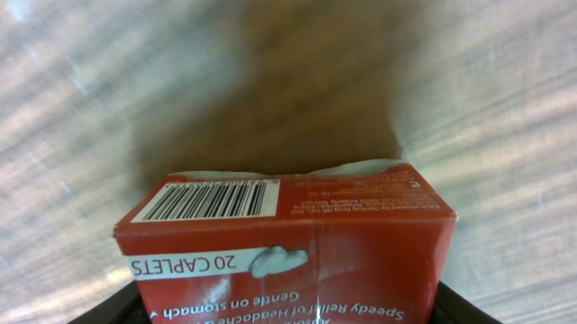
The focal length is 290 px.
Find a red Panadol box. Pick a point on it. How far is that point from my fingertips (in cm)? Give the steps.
Where the fingertips would meet: pixel (285, 268), depth: about 9.5 cm
Red Panadol box: pixel (305, 248), depth: about 6.0 cm
Forward = object depth - fingertip depth = 6.0 - 9.5 = -3.5 cm
Right of the fingertips: about 0.4 cm
Down from the fingertips: about -1.7 cm
Distance = sqrt(forward^2 + right^2 + down^2) = sqrt((-3.5)^2 + 0.4^2 + (-1.7)^2) = 3.9 cm
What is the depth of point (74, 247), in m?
0.10
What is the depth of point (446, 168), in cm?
8.9
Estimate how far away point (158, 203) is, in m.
0.07
